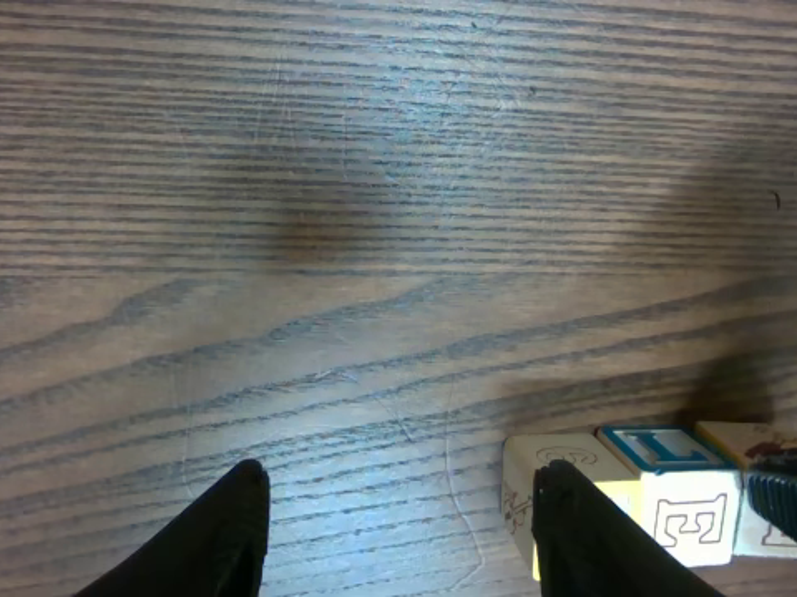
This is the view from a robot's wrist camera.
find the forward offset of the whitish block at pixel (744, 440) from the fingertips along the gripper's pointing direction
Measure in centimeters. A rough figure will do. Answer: 6
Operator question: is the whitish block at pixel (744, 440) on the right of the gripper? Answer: yes
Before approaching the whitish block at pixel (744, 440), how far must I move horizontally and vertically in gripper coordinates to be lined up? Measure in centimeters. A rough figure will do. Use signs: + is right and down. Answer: (11, 4)
